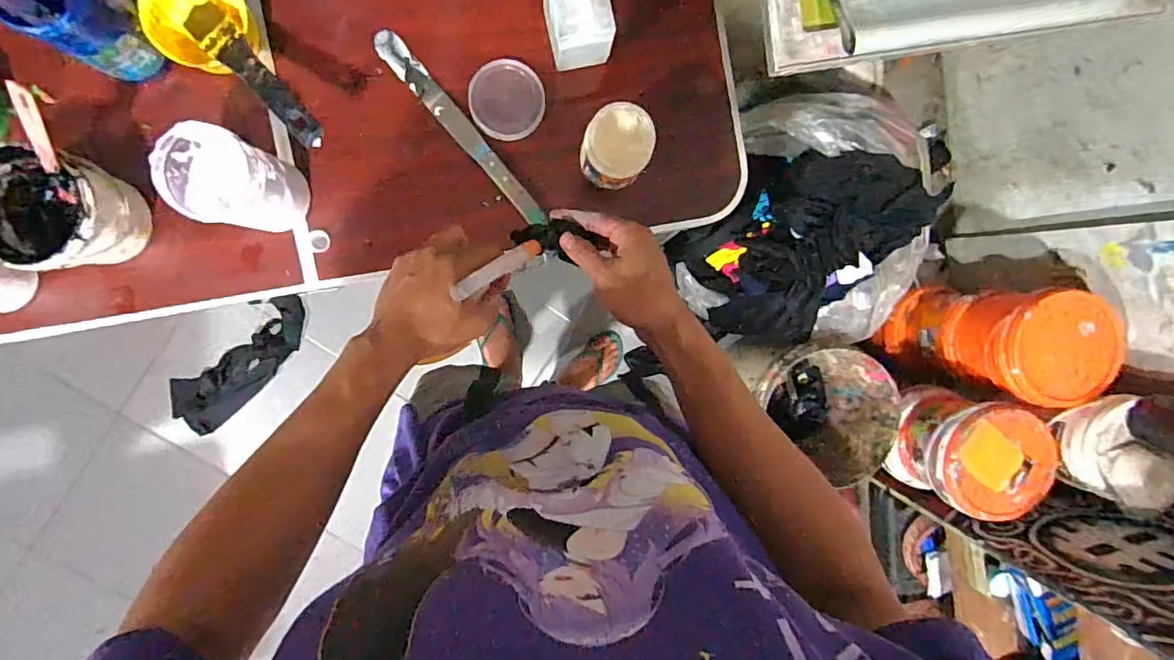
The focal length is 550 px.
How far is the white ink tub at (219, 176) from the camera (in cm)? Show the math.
Edge pixels: (154, 146), (304, 221)
True span ≈ 19.4 cm
Span in pixels = sqrt((304 - 154)^2 + (221 - 146)^2) = 168 px
Depth = focal length * true span / span in pixels = 550 * 19.4 / 168 = 63.5 cm
